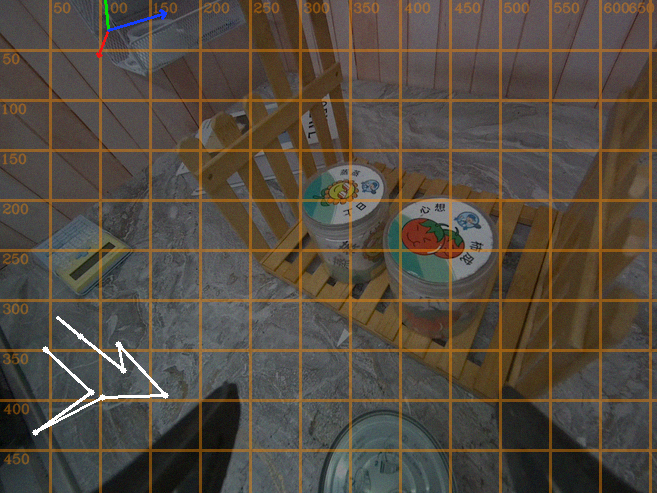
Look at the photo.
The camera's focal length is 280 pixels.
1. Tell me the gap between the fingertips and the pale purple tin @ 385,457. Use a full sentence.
The pale purple tin @ 385,457 sits 3.5 inches from the gripper's fingertips.
